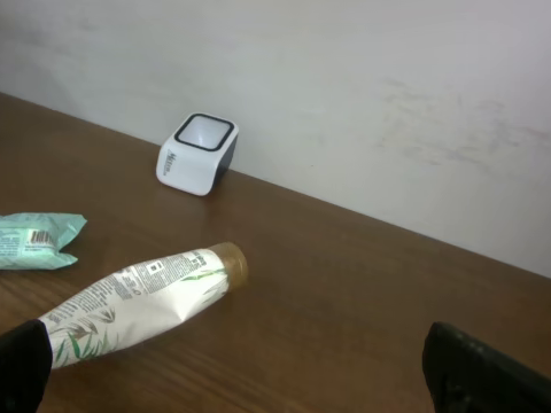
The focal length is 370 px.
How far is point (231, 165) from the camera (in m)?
0.67
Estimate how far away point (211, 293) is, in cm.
32.8
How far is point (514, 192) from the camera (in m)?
0.53
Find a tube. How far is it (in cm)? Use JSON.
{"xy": [149, 296], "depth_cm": 30.0}
